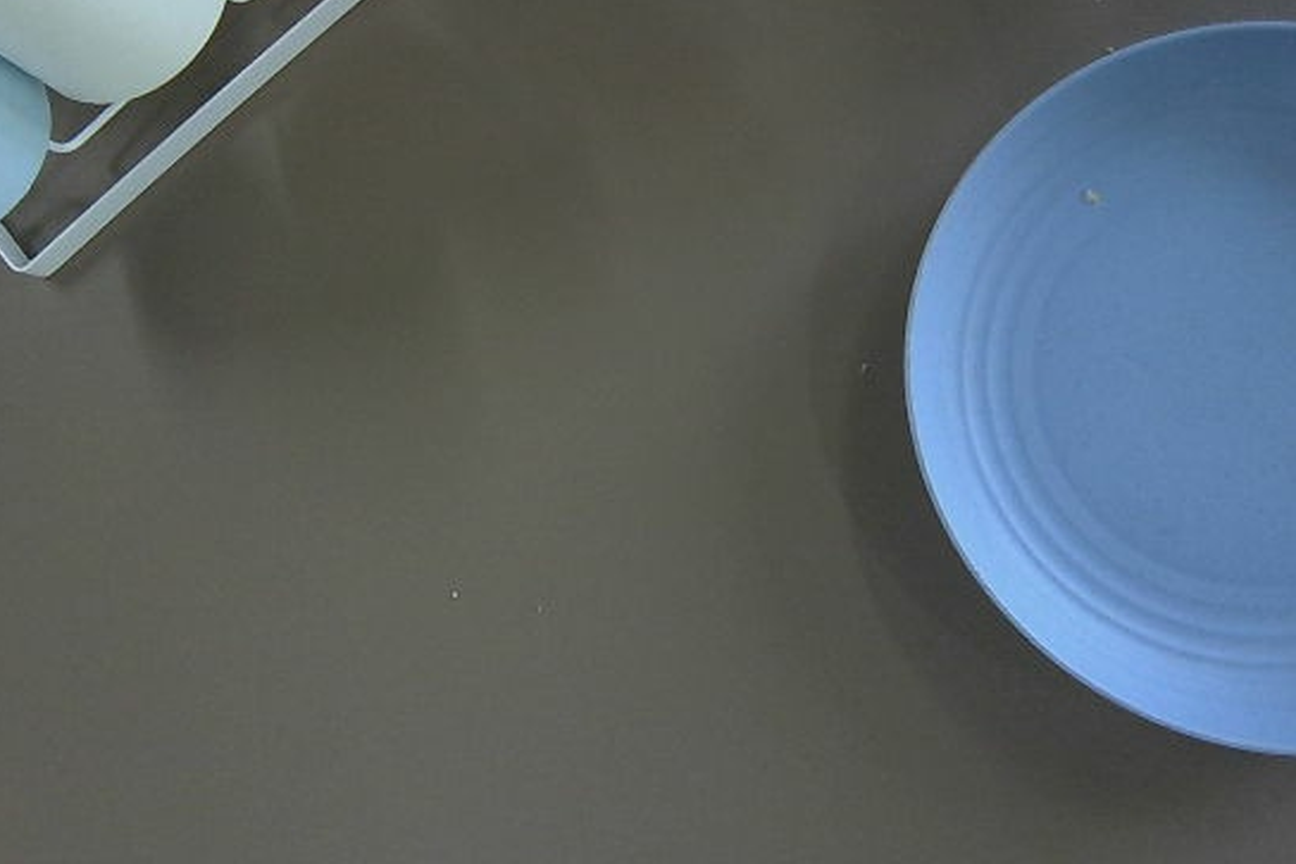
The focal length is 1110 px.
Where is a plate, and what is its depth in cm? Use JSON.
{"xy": [1149, 374], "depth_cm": 36.7}
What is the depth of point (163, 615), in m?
0.401
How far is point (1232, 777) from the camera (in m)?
0.351
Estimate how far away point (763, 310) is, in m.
0.388
